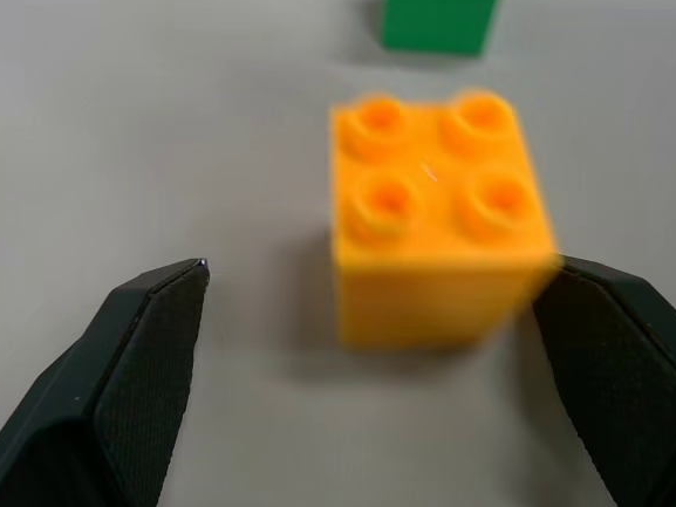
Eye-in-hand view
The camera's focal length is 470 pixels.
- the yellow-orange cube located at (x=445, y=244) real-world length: 4.6 cm
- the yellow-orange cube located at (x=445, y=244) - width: 3.2 cm
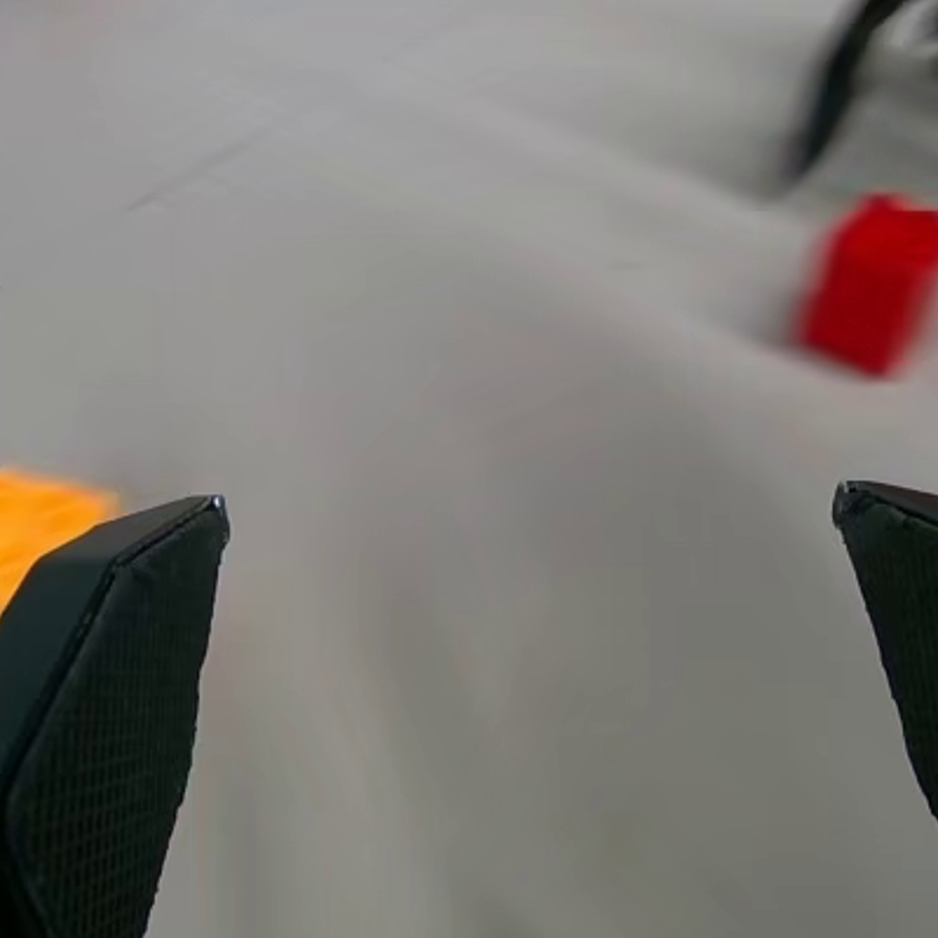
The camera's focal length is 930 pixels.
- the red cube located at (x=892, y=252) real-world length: 4.8 cm
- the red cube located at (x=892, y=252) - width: 3.4 cm
